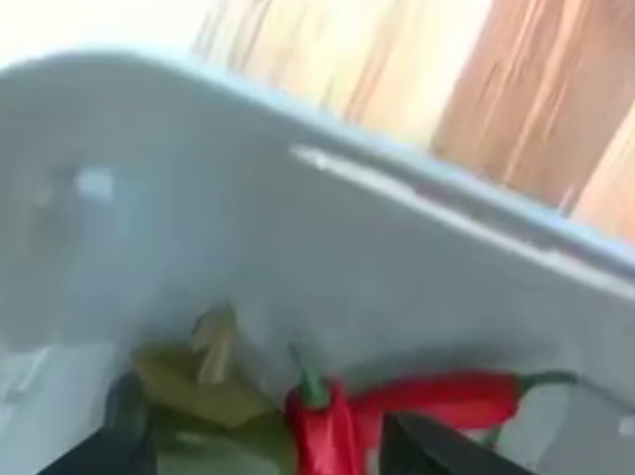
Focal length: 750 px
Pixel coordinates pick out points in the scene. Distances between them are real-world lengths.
Euclidean distance the spot at pixel 24,446 to the spot at pixel 585,213: 5.2 in.
distance from camera to the spot at pixel 458,367: 6.7 in.
the spot at pixel 167,250 z-depth: 6.0 in.
